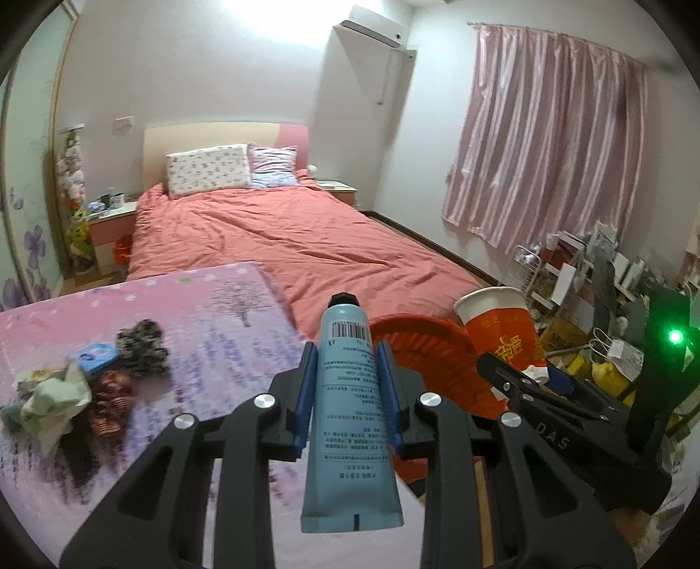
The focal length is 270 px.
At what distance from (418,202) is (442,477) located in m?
2.894

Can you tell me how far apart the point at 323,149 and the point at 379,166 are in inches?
31.56

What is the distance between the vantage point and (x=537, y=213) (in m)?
1.647

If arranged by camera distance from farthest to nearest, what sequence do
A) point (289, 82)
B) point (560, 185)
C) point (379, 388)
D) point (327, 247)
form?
point (289, 82) > point (560, 185) > point (327, 247) > point (379, 388)

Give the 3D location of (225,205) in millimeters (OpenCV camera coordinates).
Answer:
(-781, -506, 1519)

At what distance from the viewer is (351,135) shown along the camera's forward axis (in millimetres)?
2476

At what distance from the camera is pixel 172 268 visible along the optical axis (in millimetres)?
855

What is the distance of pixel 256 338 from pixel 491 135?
2435mm

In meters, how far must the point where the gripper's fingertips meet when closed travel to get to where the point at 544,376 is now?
0.177

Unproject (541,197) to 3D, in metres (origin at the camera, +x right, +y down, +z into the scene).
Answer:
(1.477, -0.676, 1.582)

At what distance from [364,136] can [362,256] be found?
2.012 m

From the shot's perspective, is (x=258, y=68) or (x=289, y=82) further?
(x=289, y=82)

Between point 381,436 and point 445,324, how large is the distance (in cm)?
38.7

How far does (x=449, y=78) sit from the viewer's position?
1.957 metres

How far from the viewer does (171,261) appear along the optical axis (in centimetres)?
89.7

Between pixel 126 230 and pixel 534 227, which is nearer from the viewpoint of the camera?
pixel 126 230

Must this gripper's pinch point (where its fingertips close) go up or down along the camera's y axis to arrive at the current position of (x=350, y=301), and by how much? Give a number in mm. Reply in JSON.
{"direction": "up", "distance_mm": 27}

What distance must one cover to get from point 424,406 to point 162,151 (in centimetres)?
221.0

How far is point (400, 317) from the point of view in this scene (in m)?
0.445

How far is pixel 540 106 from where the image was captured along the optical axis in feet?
4.463

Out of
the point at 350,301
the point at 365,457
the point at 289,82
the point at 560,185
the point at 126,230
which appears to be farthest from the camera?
the point at 289,82

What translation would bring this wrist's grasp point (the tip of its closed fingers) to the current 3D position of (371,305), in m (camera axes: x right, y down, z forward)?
(0.075, 0.028, 0.742)

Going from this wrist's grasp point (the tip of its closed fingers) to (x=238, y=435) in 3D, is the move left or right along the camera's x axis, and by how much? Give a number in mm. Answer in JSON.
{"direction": "left", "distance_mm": 30}

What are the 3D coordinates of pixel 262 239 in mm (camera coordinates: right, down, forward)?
(-401, -216, 1191)

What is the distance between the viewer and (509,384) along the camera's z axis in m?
0.142

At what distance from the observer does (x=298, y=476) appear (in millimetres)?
199

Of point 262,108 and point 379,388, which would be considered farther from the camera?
point 262,108
